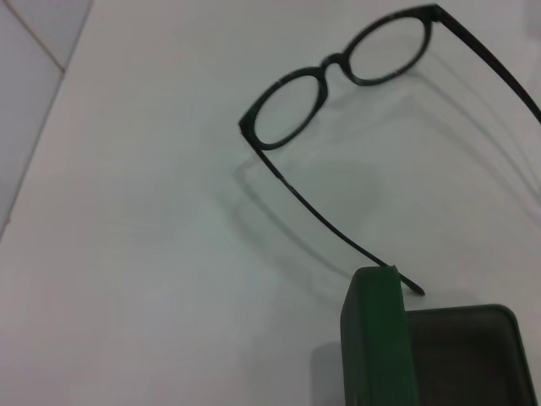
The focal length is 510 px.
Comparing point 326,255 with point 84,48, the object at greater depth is point 84,48.
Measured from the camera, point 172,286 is 33 cm away.
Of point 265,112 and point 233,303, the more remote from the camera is point 265,112.
